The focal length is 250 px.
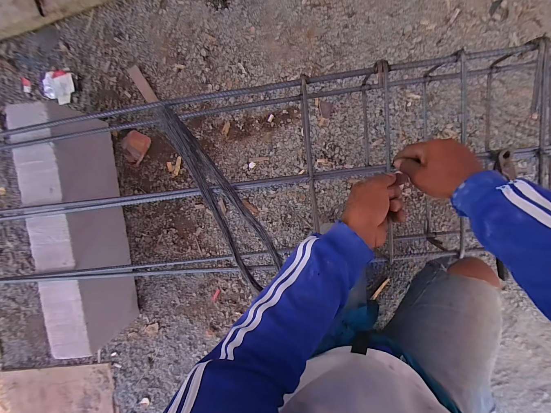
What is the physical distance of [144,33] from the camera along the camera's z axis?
2.343 feet

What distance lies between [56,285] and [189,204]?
0.35 meters

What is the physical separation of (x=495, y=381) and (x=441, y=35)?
0.97 metres

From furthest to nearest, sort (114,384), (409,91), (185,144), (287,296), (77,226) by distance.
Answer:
(114,384), (409,91), (77,226), (185,144), (287,296)

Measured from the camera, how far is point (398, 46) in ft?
2.16

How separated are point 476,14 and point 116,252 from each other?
1.12 metres

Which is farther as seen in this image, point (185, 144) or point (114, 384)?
point (114, 384)

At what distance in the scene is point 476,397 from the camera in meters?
0.42

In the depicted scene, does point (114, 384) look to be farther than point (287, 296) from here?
Yes

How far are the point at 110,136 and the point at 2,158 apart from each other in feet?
1.20

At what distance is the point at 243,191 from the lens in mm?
718

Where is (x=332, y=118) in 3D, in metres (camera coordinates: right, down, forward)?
(0.158, -0.243, 0.684)

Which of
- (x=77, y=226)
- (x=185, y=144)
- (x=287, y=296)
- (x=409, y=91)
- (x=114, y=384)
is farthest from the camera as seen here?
(x=114, y=384)

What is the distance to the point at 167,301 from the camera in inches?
29.59

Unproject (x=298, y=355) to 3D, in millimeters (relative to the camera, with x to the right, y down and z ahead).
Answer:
(27, 174, 287)

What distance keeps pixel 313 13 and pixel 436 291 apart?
749 millimetres

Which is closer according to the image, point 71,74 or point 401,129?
point 401,129

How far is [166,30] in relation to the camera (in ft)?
2.33

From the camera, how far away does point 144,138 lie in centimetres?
73.6

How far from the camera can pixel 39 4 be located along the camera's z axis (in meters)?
0.69

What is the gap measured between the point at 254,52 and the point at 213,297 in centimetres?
71.7

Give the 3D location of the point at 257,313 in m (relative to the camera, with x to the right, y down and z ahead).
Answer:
(-0.023, 0.134, 0.308)

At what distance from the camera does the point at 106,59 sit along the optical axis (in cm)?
72.8
